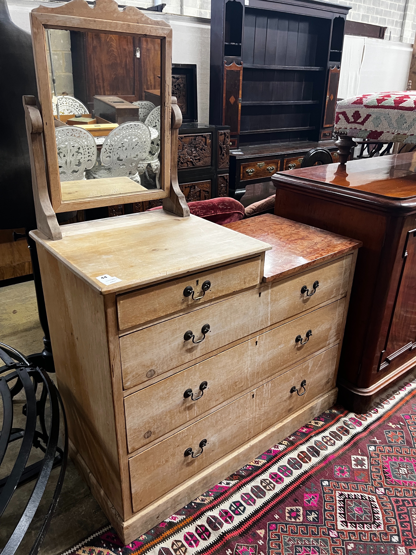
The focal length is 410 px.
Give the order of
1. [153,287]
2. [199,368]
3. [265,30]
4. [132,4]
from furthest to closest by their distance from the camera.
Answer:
1. [265,30]
2. [132,4]
3. [199,368]
4. [153,287]

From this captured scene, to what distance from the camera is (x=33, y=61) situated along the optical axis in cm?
166

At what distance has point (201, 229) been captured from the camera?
1.54m

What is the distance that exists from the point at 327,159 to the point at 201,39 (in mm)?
1672

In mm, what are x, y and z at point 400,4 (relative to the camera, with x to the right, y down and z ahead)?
(2699, -3818, 5789)

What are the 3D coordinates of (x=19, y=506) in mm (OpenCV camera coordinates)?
(-706, 860, 1554)

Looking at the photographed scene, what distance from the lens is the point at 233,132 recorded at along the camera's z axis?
13.3 ft

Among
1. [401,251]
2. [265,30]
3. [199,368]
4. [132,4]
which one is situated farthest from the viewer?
[265,30]

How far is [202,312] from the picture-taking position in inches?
52.6

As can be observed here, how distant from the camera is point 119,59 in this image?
1.37 m

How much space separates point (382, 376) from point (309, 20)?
410 centimetres

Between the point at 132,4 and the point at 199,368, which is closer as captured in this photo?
the point at 199,368

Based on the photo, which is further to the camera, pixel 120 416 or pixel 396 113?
pixel 396 113

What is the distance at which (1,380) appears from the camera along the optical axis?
1418mm

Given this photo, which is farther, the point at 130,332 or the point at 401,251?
the point at 401,251

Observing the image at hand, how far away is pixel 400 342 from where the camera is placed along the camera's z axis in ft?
6.95

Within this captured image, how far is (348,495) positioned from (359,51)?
551cm

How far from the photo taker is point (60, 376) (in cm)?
163

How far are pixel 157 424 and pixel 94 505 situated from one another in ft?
1.69

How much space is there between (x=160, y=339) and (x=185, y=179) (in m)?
2.68

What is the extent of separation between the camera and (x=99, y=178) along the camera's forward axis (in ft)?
4.87

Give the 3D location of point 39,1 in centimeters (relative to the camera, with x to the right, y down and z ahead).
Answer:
(-124, -203, 304)

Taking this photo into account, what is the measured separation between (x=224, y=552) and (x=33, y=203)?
173 centimetres
